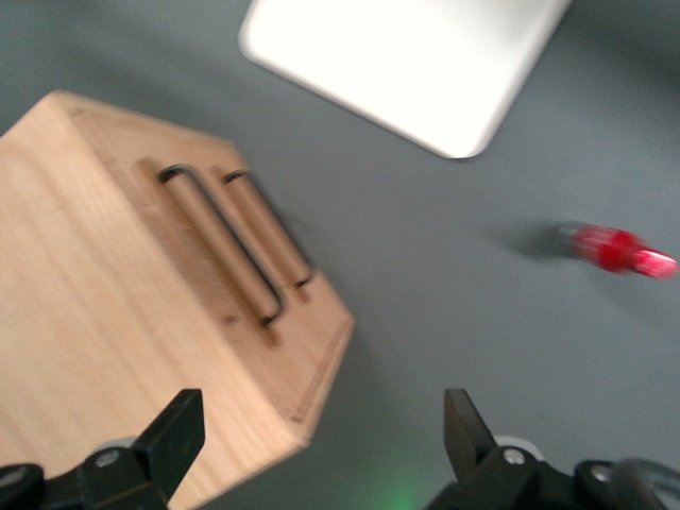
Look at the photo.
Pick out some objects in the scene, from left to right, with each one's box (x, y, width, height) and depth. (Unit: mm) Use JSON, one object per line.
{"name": "wooden cabinet", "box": [0, 92, 354, 416], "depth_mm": 292}
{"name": "white tray", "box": [240, 0, 330, 158], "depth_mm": 553}
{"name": "red bottle", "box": [560, 224, 118, 55], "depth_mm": 493}

